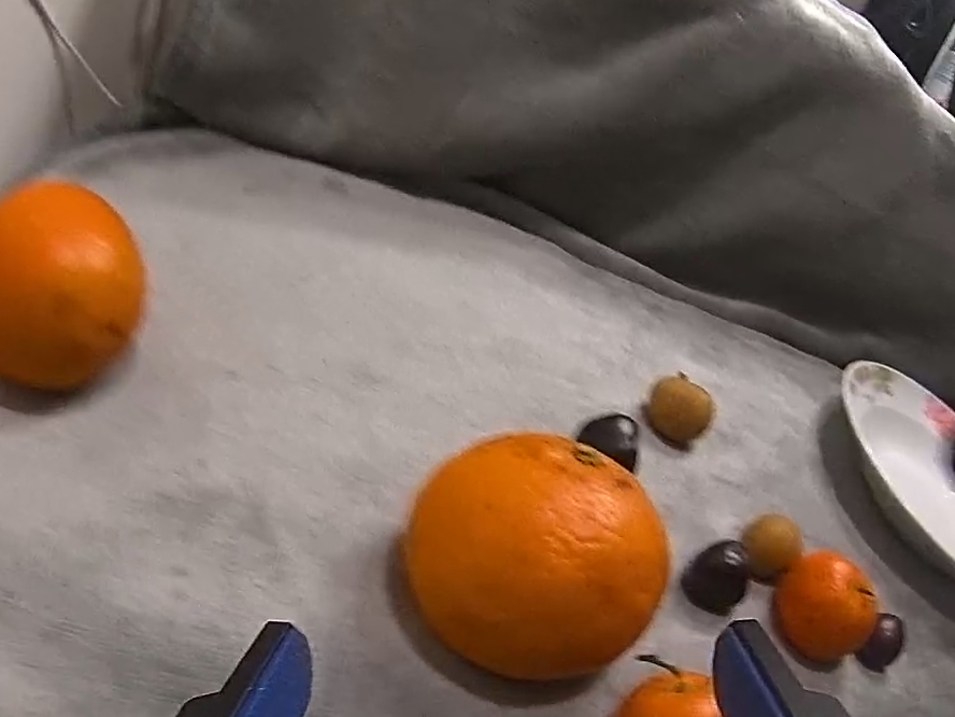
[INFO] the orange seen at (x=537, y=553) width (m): 0.067
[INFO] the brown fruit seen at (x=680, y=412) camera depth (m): 0.271
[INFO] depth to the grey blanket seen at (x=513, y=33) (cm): 28.5
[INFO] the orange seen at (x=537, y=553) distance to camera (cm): 14.9
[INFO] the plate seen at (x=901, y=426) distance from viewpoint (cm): 36.9
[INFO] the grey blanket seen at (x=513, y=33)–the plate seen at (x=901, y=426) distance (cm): 32.4
